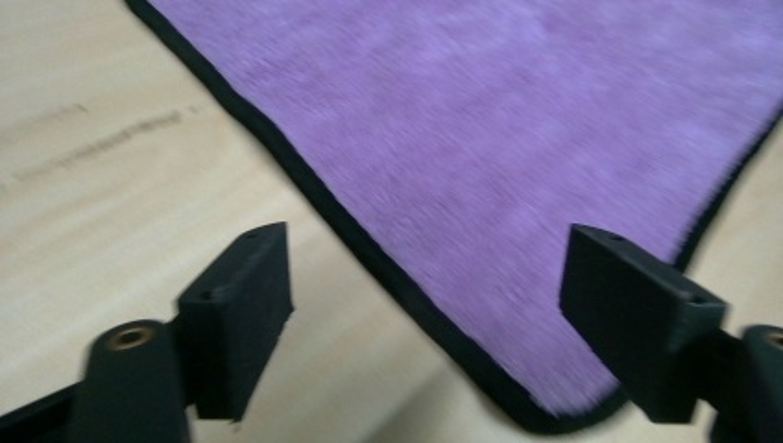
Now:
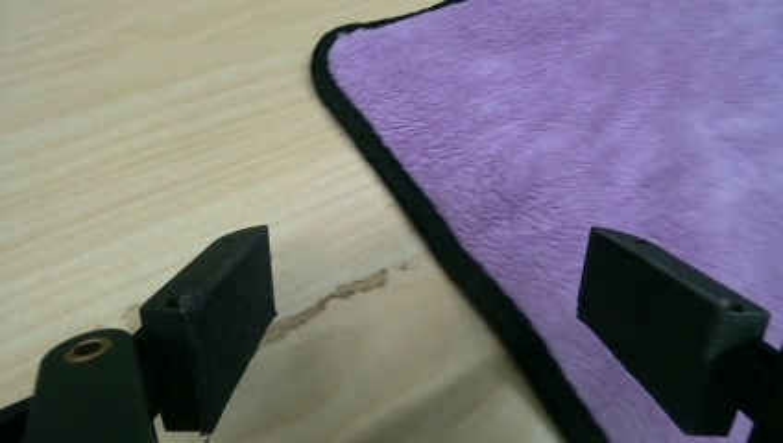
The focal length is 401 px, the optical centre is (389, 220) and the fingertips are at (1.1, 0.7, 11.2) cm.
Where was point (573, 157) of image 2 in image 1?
[327, 38]
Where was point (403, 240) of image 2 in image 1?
[190, 91]
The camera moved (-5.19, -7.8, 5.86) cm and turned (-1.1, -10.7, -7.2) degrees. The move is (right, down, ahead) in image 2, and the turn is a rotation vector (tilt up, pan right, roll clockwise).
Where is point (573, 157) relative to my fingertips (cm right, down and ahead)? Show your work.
In image 1: (327, 38)
Lens distortion: small
Corrected for the turn = (327, 38) rotated by (1.1, 10.7, 7.2) degrees = (426, 28)
Parallax in x = 426 - 573 = -147 px
Pixels from centre = 426 - 389 = 37 px
Depth = (focal length * move right - pixels from centre * move ahead) / parallax = (401 * (-5.19) - 37 * 5.86) / (-147) = (-2081.19 - 216.82) / (-147) = -2298.01 / (-147) = 15.6 cm
Right of the camera = (x - centre x) * depth / focal length = (573 - 389) * 15.6 / 401 = 7.2 cm
Down from the camera = (y - centre y) * depth / focal length = (157 - 220) * 15.6 / 401 = -2.5 cm
From the fingertips = (right, down, depth) - fingertips = (7.2, -2.5, 15.6) - (1.1, 0.7, 11.2) = (6.1, -3.2, 4.4) cm
Between the fingers? no
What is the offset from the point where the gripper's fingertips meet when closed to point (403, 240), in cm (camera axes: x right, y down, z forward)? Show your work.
In image 1: (190, 91)
Lens distortion: small
Corrected for the turn = (190, 91) rotated by (1.1, 10.7, 7.2) degrees = (292, 73)
Parallax in y = 73 - 240 = -167 px
Pixels from centre = 73 - 220 = -147 px
Depth = (focal length * move down - pixels from centre * move ahead) / parallax = (401 * (-7.8) - (-147) * 5.86) / (-167) = (-3127.8 - (-861.42)) / (-167) = -2266.38 / (-167) = 13.6 cm
Right of the camera = (x - centre x) * depth / focal length = (403 - 389) * 13.6 / 401 = 0.5 cm
Down from the camera = (y - centre y) * depth / focal length = (240 - 220) * 13.6 / 401 = 0.7 cm
From the fingertips = (right, down, depth) - fingertips = (0.5, 0.7, 13.6) - (1.1, 0.7, 11.2) = (-0.6, 0.0, 2.4) cm
Between the fingers? no
